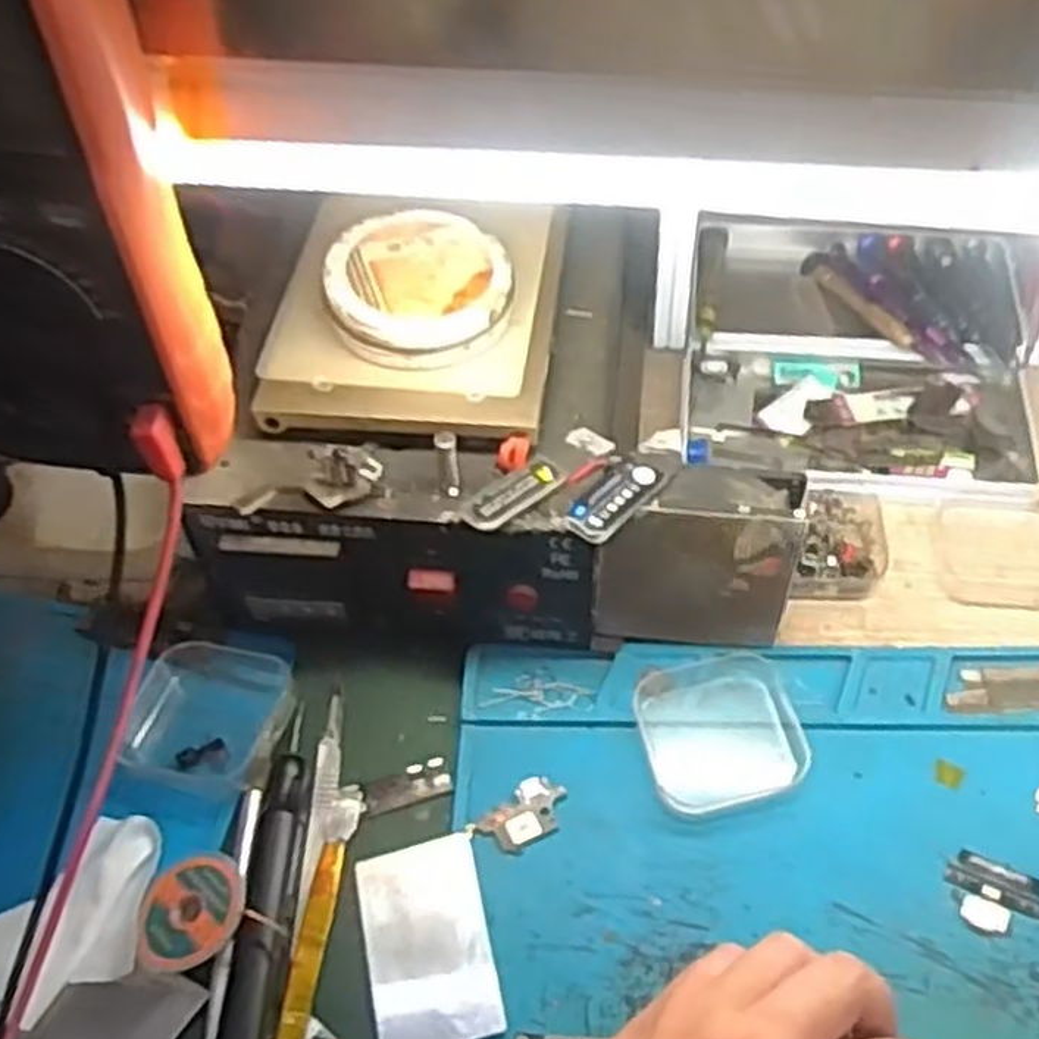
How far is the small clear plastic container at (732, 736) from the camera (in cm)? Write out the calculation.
Edges: (645, 753), (796, 711)
True size ~ 6.4 cm
Size in pixels = sqrt((796 - 645)**2 + (753 - 711)**2) = 157 px
Focal length ~ 1090 px
Distance from the camera = focal length * true size / size in pixels = 1090 * 6.4 / 157 = 44.4 cm
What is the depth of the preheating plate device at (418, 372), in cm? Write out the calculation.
Edges: (270, 321), (555, 321)
True size ~ 11.7 cm
Size in pixels = 555 - 270 = 285 px
Distance from the camera = focal length * true size / size in pixels = 1090 * 11.7 / 285 = 44.7 cm
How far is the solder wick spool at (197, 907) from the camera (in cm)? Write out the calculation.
Edges: (189, 857), (189, 970)
True size ~ 4.2 cm
Size in pixels = 970 - 857 = 113 px
Distance from the camera = focal length * true size / size in pixels = 1090 * 4.2 / 113 = 40.5 cm
